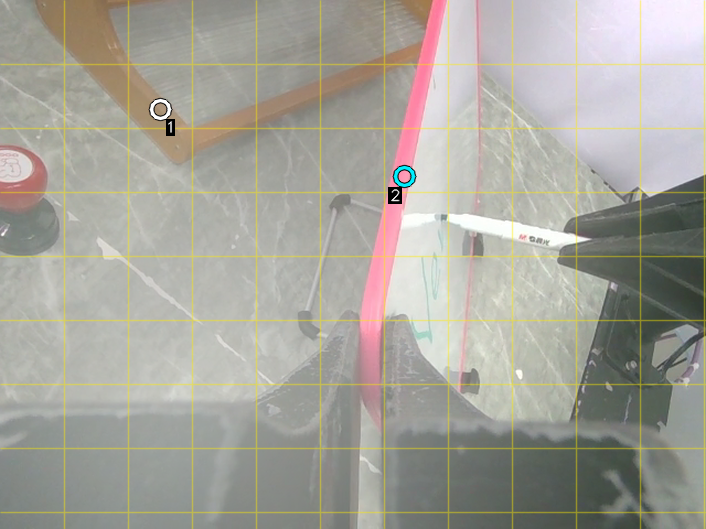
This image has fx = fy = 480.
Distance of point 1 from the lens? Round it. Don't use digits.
forty centimetres

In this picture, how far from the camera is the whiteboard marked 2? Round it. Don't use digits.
fifteen centimetres

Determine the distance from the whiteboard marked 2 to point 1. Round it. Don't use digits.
thirty-two centimetres

